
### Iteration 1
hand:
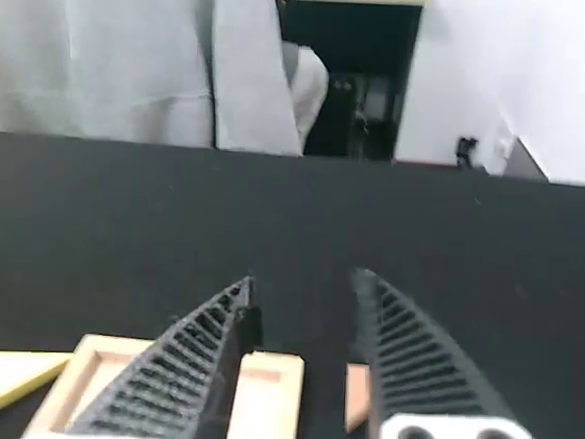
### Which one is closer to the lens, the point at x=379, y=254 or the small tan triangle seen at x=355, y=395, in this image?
the small tan triangle seen at x=355, y=395

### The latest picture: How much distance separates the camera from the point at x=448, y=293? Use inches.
roughly 11.8 inches


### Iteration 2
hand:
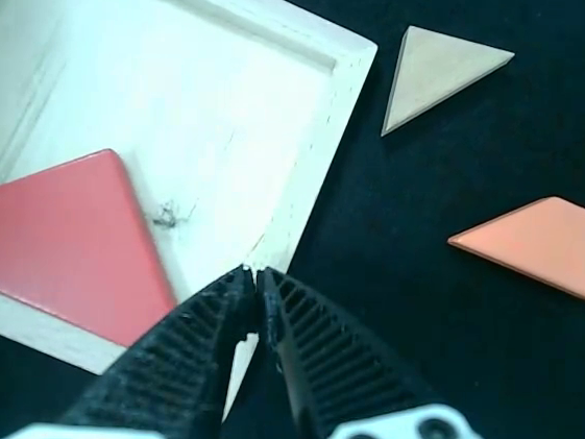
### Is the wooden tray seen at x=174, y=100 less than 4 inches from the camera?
no


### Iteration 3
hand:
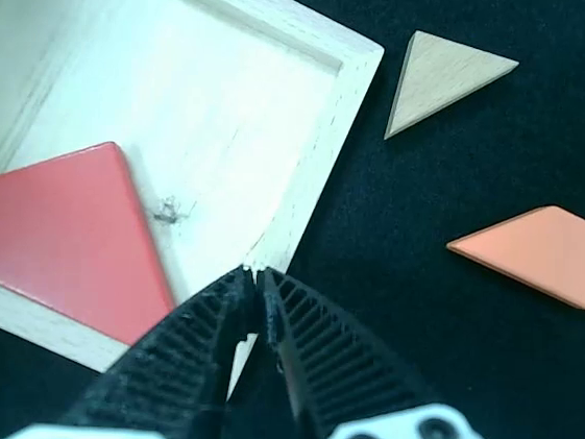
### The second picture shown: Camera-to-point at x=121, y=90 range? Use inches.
roughly 5.9 inches


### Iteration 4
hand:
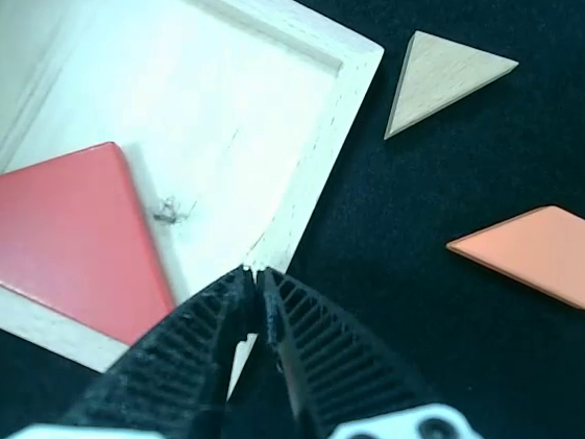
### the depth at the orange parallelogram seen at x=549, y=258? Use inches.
roughly 5.9 inches

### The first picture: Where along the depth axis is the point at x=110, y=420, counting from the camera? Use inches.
roughly 3.2 inches

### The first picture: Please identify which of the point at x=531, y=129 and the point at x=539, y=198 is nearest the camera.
the point at x=539, y=198

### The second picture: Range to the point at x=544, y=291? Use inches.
roughly 6.1 inches

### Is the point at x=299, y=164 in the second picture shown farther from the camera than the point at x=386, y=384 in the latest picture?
yes

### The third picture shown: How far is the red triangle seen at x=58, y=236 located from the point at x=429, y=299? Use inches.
roughly 4.6 inches

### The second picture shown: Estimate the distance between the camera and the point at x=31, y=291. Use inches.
roughly 5.7 inches

